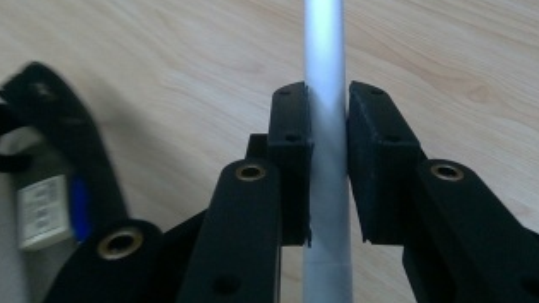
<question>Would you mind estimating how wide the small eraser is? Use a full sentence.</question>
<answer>The span of the small eraser from edge to edge is 1.0 in.</answer>
